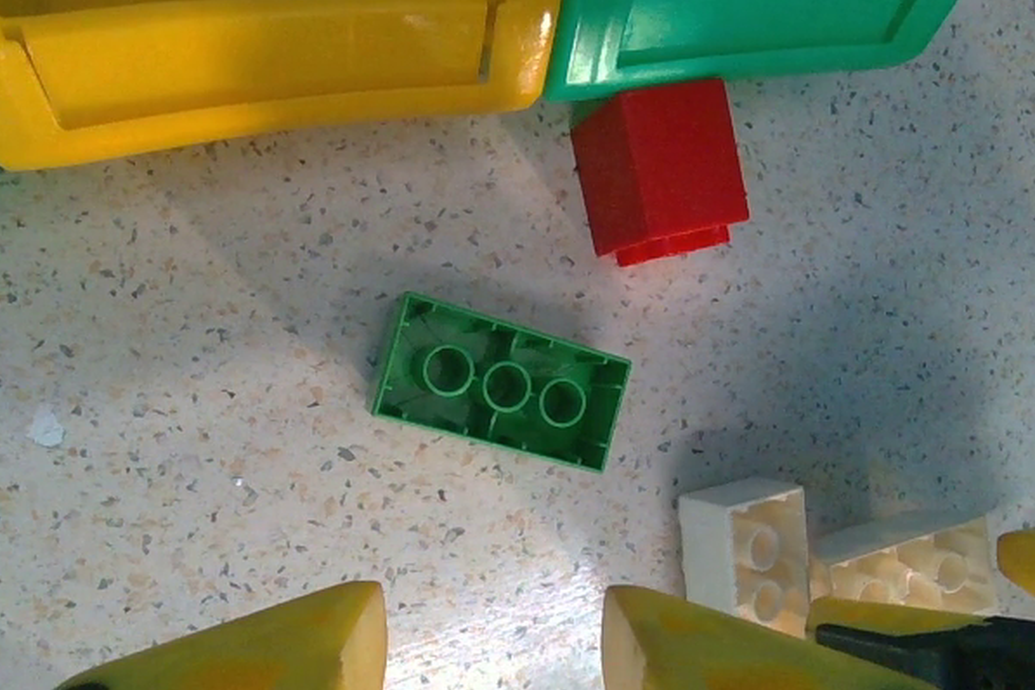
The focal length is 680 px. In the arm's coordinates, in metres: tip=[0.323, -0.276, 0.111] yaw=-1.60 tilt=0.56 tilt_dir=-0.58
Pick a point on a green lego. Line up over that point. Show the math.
Green lego: at (474, 375)
Spot straight below the gripper: (383, 497)
Offset right in the image ≈ 0.021 m
Offset up in the image ≈ 0.034 m
Image right, in the arm's axes = (cos(yaw), sin(yaw)) = (cos(-1.60), sin(-1.60)) = (-0.029, -1.000)
Image up, in the arm's axes = (-sin(yaw), cos(yaw)) = (1.000, -0.029)
Move = offset right × image right + offset up × image up = 0.021 × (-0.029, -1.000) + 0.034 × (1.000, -0.029) = (0.033, -0.022) m
Goal = tip + move = (0.323, -0.276) + (0.033, -0.022) = (0.356, -0.298) m
Distance to move = √(0.033² + (-0.022)²) = 0.040 m
Lined up before the move (within 0.02 m)? 0.040 ≥ 0.02, so no
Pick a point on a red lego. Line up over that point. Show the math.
Red lego: at (659, 167)
Spot straight below the gripper: (383, 497)
Offset right in the image ≈ 0.066 m
Offset up in the image ≈ 0.087 m
Image right, in the arm's axes = (cos(yaw), sin(yaw)) = (cos(-1.60), sin(-1.60)) = (-0.029, -1.000)
Image up, in the arm's axes = (-sin(yaw), cos(yaw)) = (1.000, -0.029)
Move = offset right × image right + offset up × image up = 0.066 × (-0.029, -1.000) + 0.087 × (1.000, -0.029) = (0.085, -0.069) m
Goal = tip + move = (0.323, -0.276) + (0.085, -0.069) = (0.408, -0.345) m
Distance to move = √(0.085² + (-0.069)²) = 0.109 m
Lined up before the move (within 0.02 m)? 0.109 ≥ 0.02, so no
